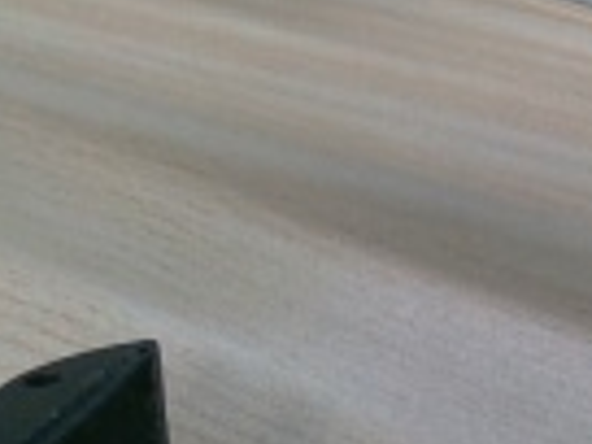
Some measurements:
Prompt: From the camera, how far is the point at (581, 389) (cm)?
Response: 10cm from the camera.

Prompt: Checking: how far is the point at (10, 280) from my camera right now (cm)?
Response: The point at (10, 280) sits about 13cm away.

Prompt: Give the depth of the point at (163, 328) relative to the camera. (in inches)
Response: The camera is 5in from the point at (163, 328).

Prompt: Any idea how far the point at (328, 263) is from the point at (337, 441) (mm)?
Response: approx 23mm

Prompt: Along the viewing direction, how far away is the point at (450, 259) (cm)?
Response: Around 11cm.

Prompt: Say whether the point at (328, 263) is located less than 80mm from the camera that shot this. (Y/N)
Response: N

